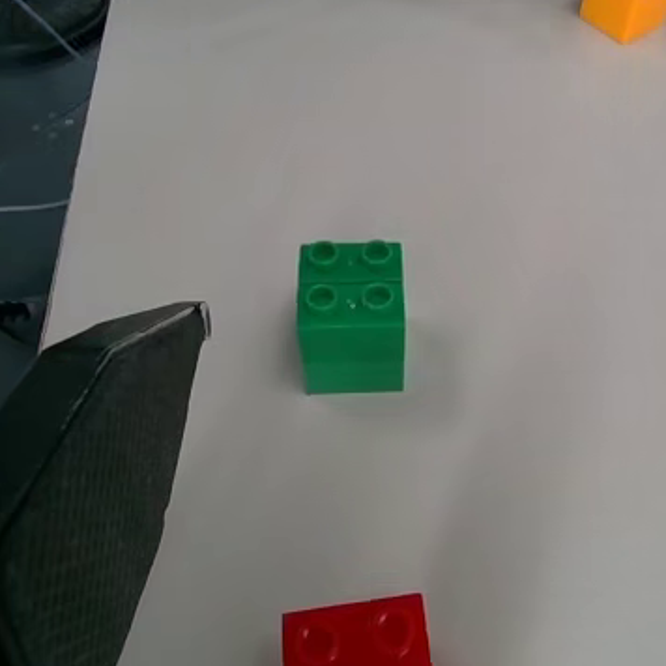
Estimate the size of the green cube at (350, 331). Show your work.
Actual span ≈ 4.4 cm
Edge pixels: (348, 243), (353, 392)
Apparent span = √((353 − 348)² + (392 − 243)²) = 149 px
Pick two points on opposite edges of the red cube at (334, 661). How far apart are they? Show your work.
Actual span ≈ 2.9 cm
Edge pixels: (282, 664), (430, 657)
Apparent span = √((430 − 282)² + (664 − 657)²) = 148 px
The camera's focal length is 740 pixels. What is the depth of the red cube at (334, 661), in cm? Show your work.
Depth = focal length × actual span ÷ apparent span = 740 × 2.9 ÷ 148 = 14.5 cm
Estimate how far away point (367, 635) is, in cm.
14.9
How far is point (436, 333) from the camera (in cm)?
24.0
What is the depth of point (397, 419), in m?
0.222
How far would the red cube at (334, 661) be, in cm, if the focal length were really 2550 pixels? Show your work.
Depth = focal length × actual span ÷ apparent span = 2550 × 2.9 ÷ 148 = 50.0 cm
